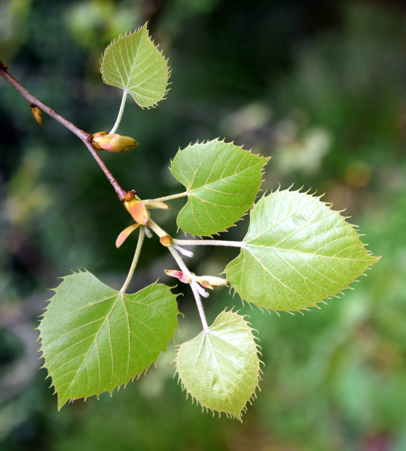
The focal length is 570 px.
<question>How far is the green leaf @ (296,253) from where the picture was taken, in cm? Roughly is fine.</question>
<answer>~20 cm</answer>
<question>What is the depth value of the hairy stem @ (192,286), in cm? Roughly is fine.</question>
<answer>~20 cm</answer>
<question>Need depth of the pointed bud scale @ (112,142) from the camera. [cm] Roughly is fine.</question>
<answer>~20 cm</answer>
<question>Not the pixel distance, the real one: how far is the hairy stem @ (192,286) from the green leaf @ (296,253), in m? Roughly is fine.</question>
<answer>~0.04 m</answer>
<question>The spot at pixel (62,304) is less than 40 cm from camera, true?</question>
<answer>yes</answer>
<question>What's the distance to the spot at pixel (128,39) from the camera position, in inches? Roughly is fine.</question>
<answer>~8 in</answer>
